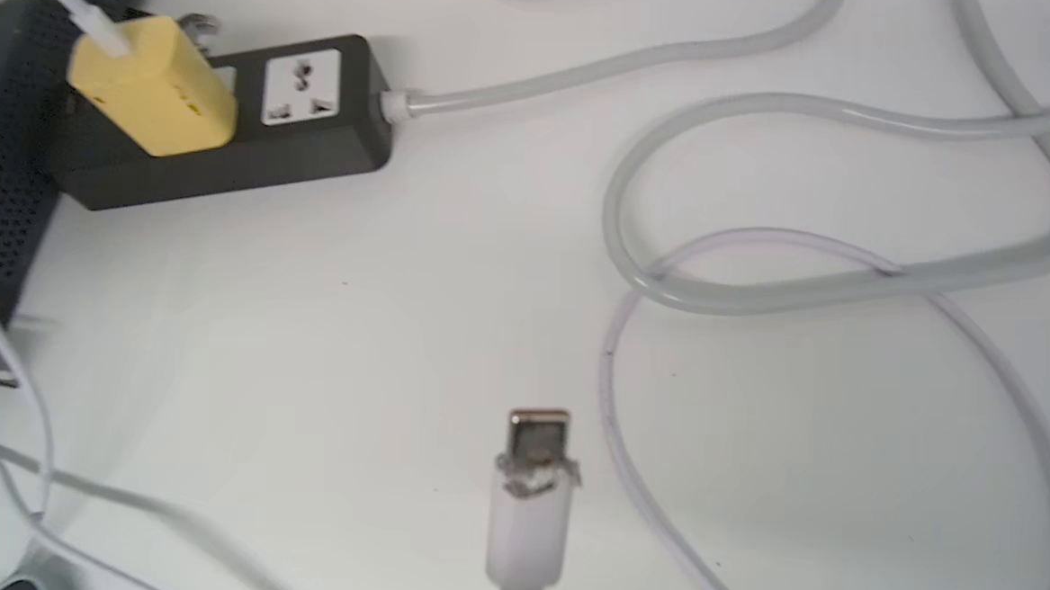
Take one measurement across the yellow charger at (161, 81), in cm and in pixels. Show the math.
True size ≈ 4.4 cm
Endpoints: (121, 128), (194, 45)
Apparent size = sqrt((194 - 121)^2 + (128 - 45)^2) = 111 px
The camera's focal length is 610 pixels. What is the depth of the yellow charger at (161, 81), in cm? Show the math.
Depth = focal length * true size / apparent size = 610 * 4.4 / 111 = 24.2 cm
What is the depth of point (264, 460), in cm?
24.7
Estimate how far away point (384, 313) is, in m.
0.261
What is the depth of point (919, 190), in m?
0.249
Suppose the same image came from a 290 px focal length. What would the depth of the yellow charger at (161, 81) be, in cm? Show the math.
Depth = focal length * true size / apparent size = 290 * 4.4 / 111 = 11.5 cm
